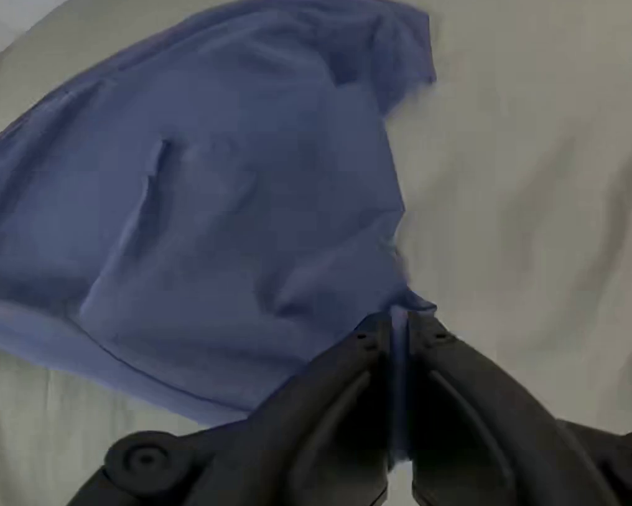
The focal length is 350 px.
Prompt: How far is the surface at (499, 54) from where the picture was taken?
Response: approx. 20.8 centimetres

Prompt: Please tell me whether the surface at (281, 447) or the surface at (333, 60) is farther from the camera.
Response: the surface at (333, 60)

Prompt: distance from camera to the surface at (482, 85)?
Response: approx. 20.3 centimetres

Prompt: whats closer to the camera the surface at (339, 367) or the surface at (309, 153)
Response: the surface at (339, 367)

